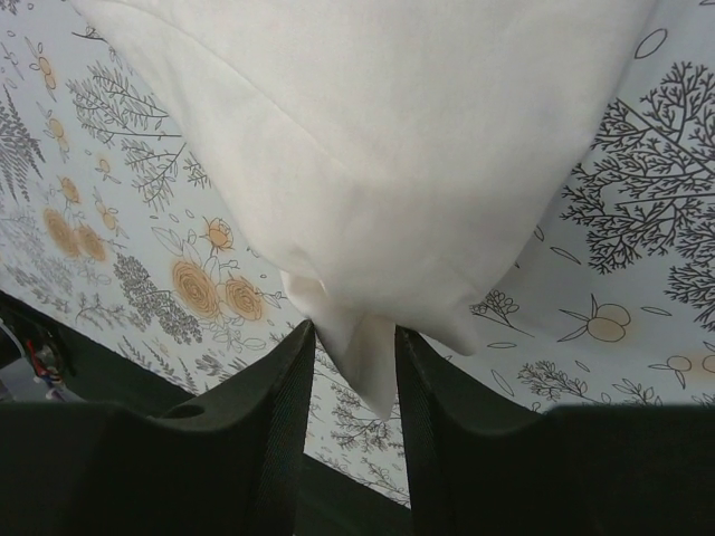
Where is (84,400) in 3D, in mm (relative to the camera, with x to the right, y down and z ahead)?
(-324, 151, 515)

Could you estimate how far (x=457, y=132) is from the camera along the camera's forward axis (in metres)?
0.110

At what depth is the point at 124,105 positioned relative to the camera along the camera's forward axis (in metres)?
0.217

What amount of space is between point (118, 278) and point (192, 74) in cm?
22.2

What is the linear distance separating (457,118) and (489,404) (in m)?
0.069

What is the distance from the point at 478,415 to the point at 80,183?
0.296 m

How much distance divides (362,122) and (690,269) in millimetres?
100

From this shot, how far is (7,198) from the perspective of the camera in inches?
13.78

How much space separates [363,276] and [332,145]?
0.119 ft

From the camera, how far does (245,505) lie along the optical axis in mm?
63

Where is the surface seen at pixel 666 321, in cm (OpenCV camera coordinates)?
(9.3, 1.4, 13.1)

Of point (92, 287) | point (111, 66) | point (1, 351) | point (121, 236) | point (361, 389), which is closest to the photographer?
point (361, 389)

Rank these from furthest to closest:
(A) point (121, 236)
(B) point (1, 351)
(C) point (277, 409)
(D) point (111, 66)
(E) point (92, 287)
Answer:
1. (B) point (1, 351)
2. (E) point (92, 287)
3. (A) point (121, 236)
4. (D) point (111, 66)
5. (C) point (277, 409)

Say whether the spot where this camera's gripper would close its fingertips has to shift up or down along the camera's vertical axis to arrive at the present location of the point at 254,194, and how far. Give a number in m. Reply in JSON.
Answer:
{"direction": "up", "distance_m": 0.043}

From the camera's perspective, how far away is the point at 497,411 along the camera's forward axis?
0.074 meters

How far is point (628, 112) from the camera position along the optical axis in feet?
0.368

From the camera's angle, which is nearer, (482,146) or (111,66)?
(482,146)

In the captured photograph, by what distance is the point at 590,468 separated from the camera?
0.031m

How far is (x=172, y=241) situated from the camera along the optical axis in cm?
25.2

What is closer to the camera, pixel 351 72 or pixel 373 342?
pixel 351 72

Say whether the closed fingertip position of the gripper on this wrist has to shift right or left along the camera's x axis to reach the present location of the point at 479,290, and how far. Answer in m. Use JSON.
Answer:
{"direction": "right", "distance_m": 0.036}

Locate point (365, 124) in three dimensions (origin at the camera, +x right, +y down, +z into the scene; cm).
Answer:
(0.2, -3.8, 11.3)

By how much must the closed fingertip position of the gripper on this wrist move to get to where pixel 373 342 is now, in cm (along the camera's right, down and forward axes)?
(0.7, 0.5, 0.1)

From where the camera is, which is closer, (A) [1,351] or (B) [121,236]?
(B) [121,236]

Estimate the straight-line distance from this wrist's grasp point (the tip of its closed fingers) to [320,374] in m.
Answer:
0.098

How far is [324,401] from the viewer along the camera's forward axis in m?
0.247

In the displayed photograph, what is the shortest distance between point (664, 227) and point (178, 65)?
15.3 centimetres
